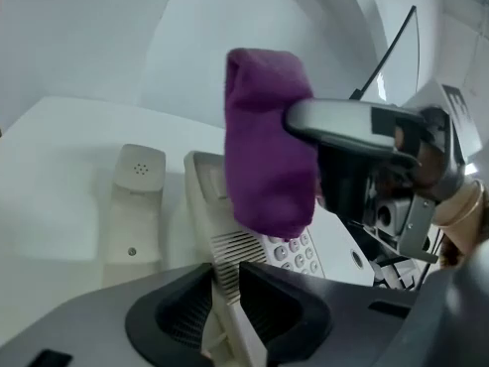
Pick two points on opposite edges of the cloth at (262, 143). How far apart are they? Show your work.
Real size ≈ 6.7 cm
Edge pixels: (225, 143), (305, 143)
Size in the image = 305 - 225 = 80 px
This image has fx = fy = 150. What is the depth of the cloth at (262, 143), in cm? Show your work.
Depth = focal length × real size / size in the image = 150 × 6.7 / 80 = 12.6 cm
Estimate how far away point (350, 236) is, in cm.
38.7
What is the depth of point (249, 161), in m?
0.121
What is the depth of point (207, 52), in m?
0.280
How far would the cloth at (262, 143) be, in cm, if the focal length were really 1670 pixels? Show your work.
Depth = focal length × real size / size in the image = 1670 × 6.7 / 80 = 139.9 cm
